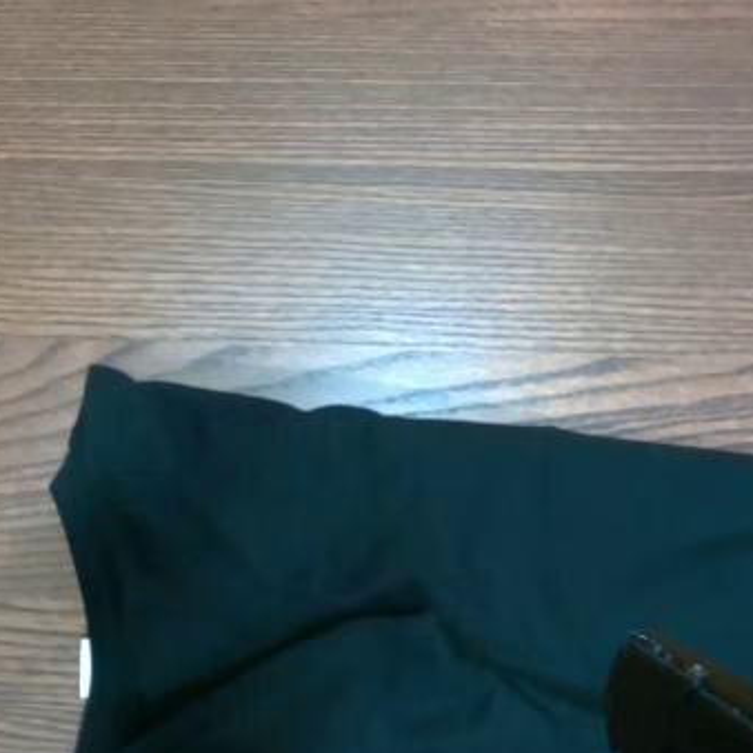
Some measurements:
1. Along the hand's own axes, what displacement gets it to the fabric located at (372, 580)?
Right 4.4 centimetres / down 14.3 centimetres / forward 18.5 centimetres.
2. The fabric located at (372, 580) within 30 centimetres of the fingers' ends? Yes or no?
Yes.
